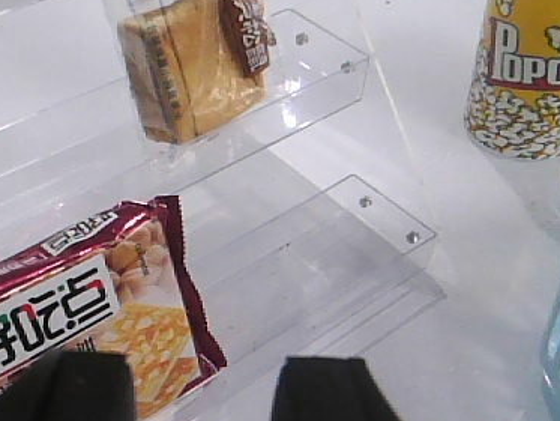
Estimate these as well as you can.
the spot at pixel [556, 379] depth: 43 cm.
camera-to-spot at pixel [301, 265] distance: 51 cm.
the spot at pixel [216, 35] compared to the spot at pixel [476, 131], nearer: The spot at pixel [216, 35].
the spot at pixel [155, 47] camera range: 39 cm.
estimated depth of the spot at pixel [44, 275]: 33 cm.
